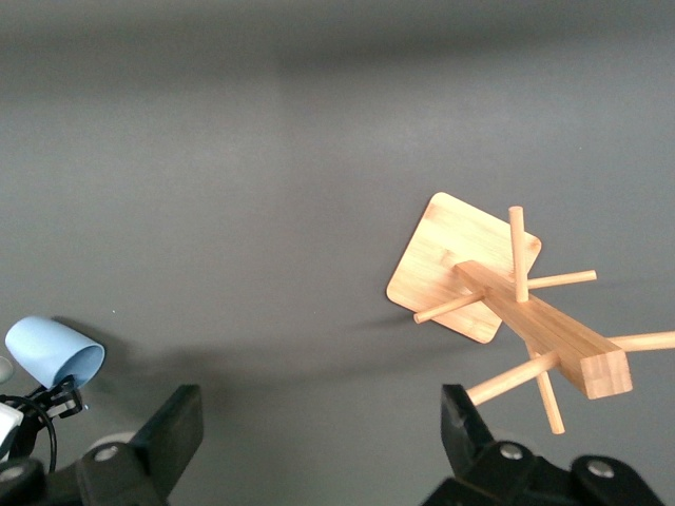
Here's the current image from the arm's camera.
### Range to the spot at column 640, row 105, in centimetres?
52.8 cm.

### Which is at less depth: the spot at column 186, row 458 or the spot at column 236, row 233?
The spot at column 186, row 458.

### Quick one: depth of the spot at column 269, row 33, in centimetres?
54.3 cm.

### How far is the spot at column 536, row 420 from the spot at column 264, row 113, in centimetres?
57.6 cm.

